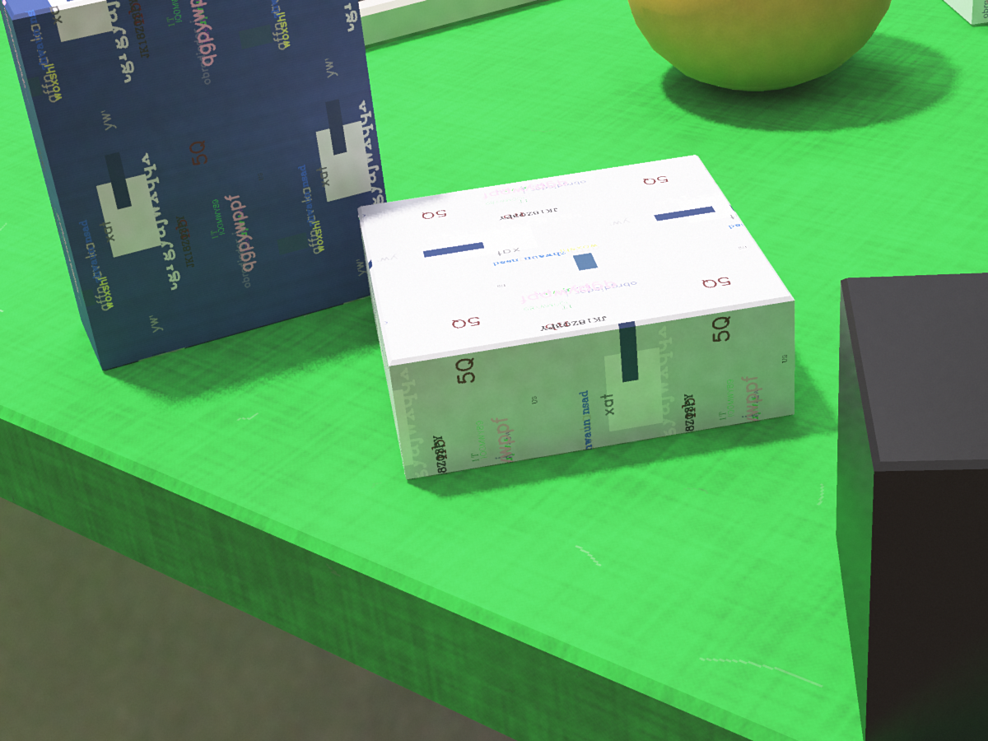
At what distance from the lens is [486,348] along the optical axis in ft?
1.043

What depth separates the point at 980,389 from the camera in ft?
0.786

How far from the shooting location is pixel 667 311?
0.322m

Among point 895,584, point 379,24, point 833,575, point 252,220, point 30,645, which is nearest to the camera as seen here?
point 895,584

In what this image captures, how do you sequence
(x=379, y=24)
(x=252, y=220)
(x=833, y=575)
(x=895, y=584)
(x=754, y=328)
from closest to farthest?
(x=895, y=584) → (x=833, y=575) → (x=754, y=328) → (x=252, y=220) → (x=379, y=24)

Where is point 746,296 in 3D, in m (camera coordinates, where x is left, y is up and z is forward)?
(-0.050, 0.015, 0.324)

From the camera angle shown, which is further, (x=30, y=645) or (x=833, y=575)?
(x=30, y=645)

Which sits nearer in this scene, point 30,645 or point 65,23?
point 65,23

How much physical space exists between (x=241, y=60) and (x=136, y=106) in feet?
0.083

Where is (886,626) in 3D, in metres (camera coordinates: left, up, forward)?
(-0.058, -0.038, 0.241)

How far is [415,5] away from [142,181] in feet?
0.695

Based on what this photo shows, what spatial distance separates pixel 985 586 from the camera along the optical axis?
0.771 feet

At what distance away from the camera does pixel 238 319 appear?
1.272 feet

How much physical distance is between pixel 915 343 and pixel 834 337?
4.39 inches

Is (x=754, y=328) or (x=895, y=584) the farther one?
(x=754, y=328)

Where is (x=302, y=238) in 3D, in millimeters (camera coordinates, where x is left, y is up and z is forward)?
(45, 31, 385)

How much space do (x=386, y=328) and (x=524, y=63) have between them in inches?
8.69

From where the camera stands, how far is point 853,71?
0.494m

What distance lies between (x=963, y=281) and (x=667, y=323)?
6.9 centimetres

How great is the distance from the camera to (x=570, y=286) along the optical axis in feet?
1.098

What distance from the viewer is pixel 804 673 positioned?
27.2cm

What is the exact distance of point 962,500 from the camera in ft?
0.746

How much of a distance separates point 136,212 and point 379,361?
64mm
